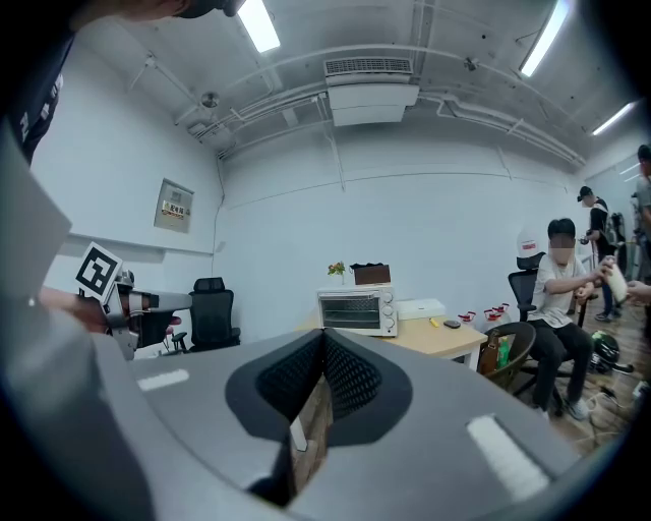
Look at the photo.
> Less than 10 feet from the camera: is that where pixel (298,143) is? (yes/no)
Yes
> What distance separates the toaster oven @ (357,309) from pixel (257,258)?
4.9 feet
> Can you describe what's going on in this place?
This is a white-walled room with exposed pipes and bright strip lights on the ceiling, seen past a grey gripper in the foreground. A wooden-topped table against the far wall holds a small appliance and a few other items. On the right, a person sits on a chair while others stand nearby, and cables lie on the floor.
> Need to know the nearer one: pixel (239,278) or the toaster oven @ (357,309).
The toaster oven @ (357,309)
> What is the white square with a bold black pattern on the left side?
It's a fiducial marker, the kind used for camera tracking.
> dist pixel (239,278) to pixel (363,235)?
5.4 feet
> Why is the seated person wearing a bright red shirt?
The shirt is white, not red.
